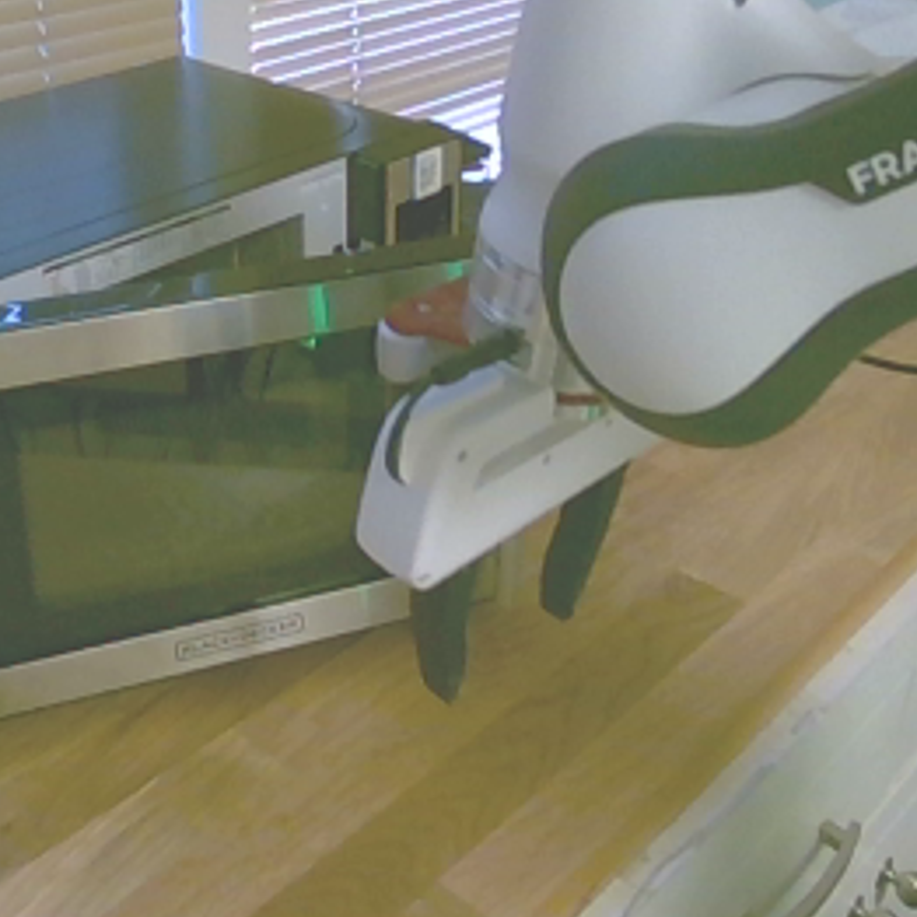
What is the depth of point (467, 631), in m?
0.62
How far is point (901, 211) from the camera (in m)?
0.36
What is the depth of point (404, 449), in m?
0.53
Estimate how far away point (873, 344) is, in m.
0.38
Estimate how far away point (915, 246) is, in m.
0.36
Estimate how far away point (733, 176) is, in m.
0.39
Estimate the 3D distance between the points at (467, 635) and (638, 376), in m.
0.24
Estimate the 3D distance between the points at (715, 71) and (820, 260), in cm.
12.8
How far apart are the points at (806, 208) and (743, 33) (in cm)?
12.1
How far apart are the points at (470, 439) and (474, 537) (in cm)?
5.6
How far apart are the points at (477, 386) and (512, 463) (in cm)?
4.2
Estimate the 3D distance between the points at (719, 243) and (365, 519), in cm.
21.9
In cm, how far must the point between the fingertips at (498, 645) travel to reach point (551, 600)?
4.0
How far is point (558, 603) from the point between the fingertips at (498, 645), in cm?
4.1
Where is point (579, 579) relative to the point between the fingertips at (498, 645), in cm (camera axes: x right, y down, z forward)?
4.0, -3.1, 0.6
